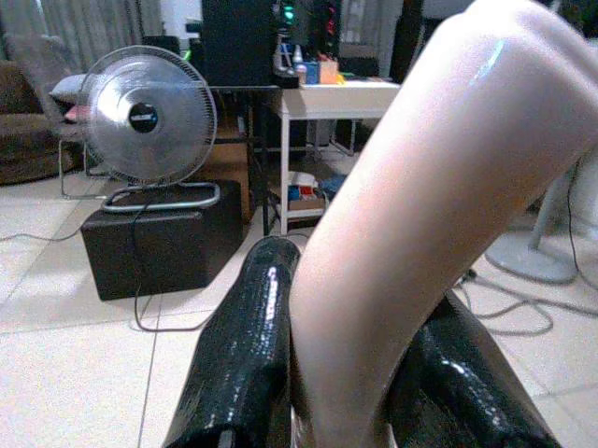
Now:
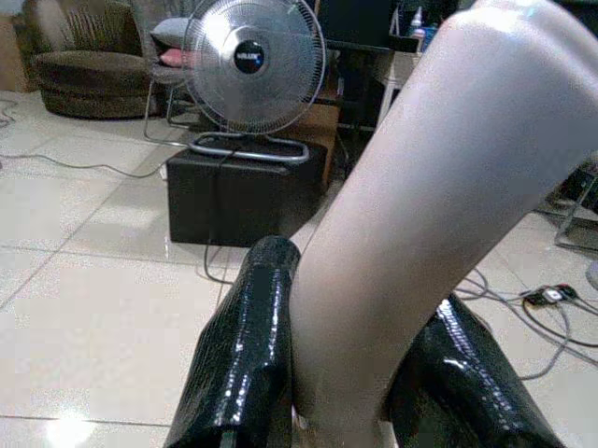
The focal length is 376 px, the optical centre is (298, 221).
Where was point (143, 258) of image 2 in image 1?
[74, 323]
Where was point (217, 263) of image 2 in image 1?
[149, 313]
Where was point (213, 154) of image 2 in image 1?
[126, 211]
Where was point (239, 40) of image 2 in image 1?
[131, 103]
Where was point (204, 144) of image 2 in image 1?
[117, 202]
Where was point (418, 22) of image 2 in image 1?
[299, 59]
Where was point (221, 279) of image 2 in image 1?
[155, 328]
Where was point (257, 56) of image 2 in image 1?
[151, 116]
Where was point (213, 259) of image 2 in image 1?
[144, 310]
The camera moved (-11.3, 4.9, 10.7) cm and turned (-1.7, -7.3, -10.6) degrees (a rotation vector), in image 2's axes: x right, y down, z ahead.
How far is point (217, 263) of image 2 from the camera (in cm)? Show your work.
In image 1: (149, 313)
Lens distortion: small
Without the rotation = (149, 313) rotated by (1.7, 7.3, 10.6) degrees = (190, 274)
Parallax in x = 190 - 217 = -27 px
Pixels from centre = 190 - 298 = -108 px
Depth = (focal length * move right - pixels from centre * move ahead) / parallax = (376 * (-11.3) - (-108) * 10.7) / (-27) = (-4248.8 - (-1155.6)) / (-27) = -3093.2 / (-27) = 114.6 cm
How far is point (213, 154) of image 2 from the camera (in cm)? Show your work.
In image 1: (126, 211)
Lens distortion: small
Without the rotation = (126, 211) rotated by (1.7, 7.3, 10.6) degrees = (186, 175)
Parallax in x = 186 - 213 = -27 px
Pixels from centre = 186 - 298 = -112 px
Depth = (focal length * move right - pixels from centre * move ahead) / parallax = (376 * (-11.3) - (-112) * 10.7) / (-27) = (-4248.8 - (-1198.4)) / (-27) = -3050.4 / (-27) = 113.0 cm
